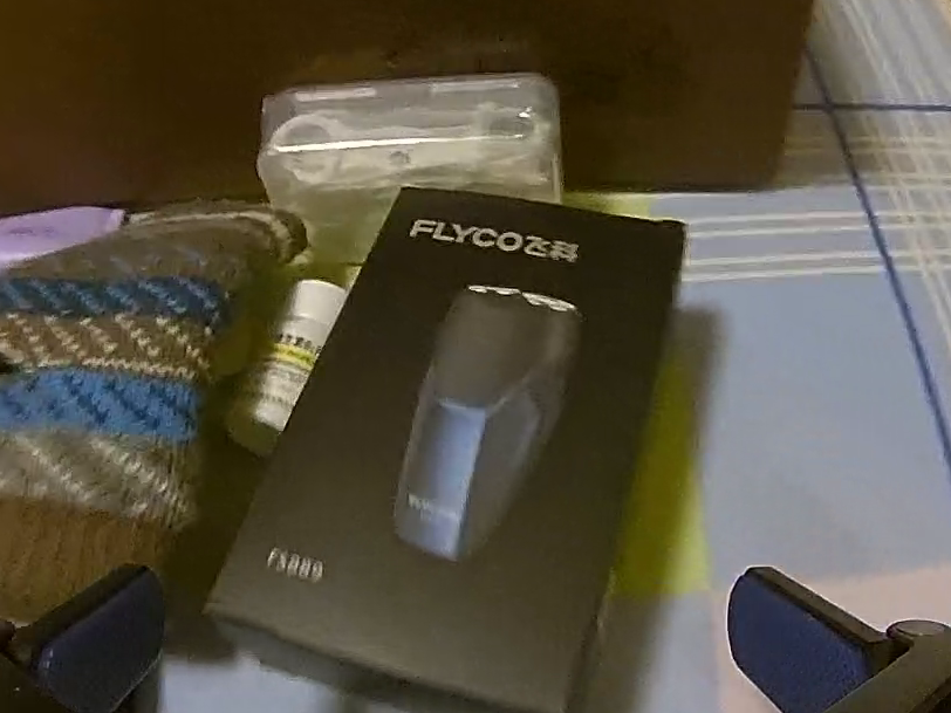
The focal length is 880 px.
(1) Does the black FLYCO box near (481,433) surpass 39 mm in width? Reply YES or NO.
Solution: YES
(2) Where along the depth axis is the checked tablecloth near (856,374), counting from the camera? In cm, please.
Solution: 23.6 cm
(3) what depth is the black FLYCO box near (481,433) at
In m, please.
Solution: 0.191 m
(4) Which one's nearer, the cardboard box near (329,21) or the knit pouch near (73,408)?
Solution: the knit pouch
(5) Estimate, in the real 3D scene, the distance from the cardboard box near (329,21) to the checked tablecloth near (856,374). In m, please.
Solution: 0.181 m
